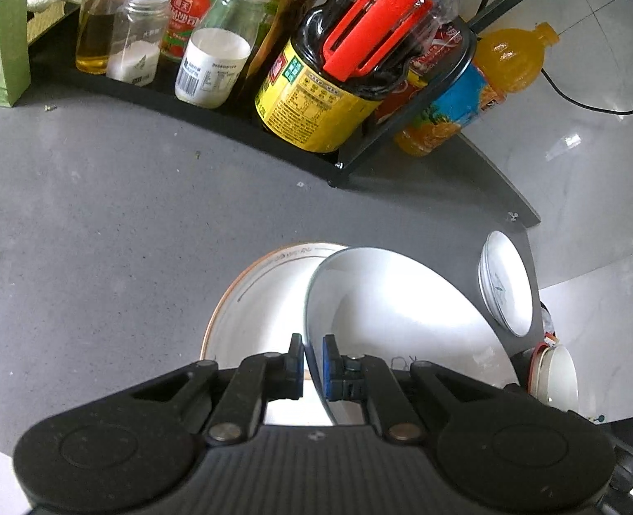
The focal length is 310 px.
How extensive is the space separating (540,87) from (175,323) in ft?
1.884

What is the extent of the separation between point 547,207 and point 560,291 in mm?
607

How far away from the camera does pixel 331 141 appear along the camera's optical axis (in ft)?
0.869

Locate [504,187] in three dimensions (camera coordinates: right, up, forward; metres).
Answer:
(0.394, 0.152, 0.544)

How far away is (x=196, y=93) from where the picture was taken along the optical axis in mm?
226

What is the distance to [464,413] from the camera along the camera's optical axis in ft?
0.198

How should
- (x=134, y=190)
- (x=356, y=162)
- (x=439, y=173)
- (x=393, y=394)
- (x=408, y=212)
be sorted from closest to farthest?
(x=393, y=394), (x=134, y=190), (x=356, y=162), (x=408, y=212), (x=439, y=173)

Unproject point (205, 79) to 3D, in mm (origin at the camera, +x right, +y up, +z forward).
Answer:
(-93, 151, 214)

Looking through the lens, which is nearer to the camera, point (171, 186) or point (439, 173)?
point (171, 186)

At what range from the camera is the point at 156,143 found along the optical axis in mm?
223

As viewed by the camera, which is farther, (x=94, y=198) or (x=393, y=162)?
(x=393, y=162)

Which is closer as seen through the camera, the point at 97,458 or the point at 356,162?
the point at 97,458

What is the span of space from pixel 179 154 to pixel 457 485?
272 mm

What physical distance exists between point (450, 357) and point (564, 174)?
1.926 feet

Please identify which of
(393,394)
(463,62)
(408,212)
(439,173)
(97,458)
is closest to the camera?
(97,458)

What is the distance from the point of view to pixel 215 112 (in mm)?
236

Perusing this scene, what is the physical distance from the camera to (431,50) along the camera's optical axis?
0.934 feet

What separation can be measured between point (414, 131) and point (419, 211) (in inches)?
4.50

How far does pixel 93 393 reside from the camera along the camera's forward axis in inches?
5.54

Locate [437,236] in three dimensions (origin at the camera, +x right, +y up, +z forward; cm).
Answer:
(16.2, 2.9, 38.7)

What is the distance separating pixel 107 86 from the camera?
0.639 ft

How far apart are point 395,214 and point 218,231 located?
0.212 meters

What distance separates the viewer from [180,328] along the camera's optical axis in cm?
18.9
